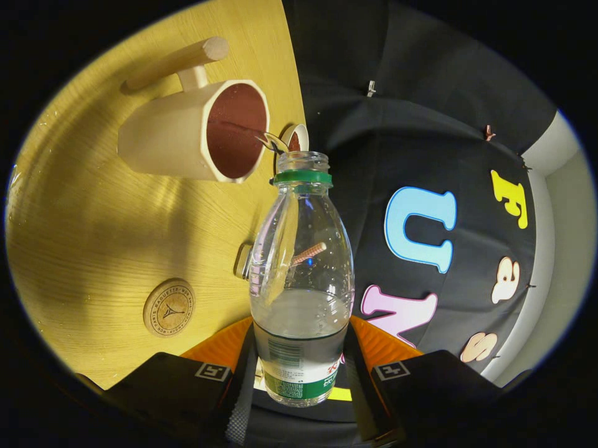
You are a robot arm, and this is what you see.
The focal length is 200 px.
The point at (x=370, y=354) — depth?
roughly 78 millimeters
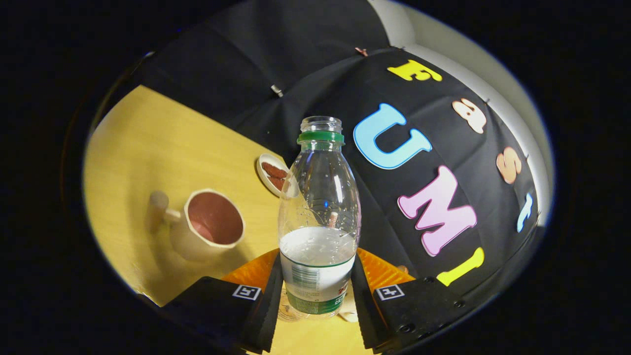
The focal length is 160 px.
The small square black-and-white coded marker at (x=246, y=292) — depth?
roughly 61 millimeters
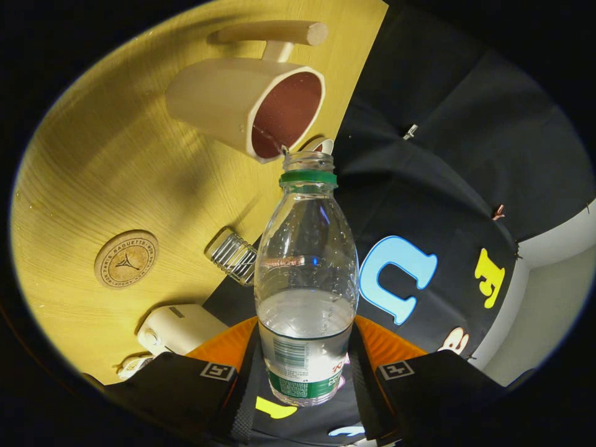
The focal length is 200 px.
The point at (x=364, y=268) — depth?
roughly 688 millimeters
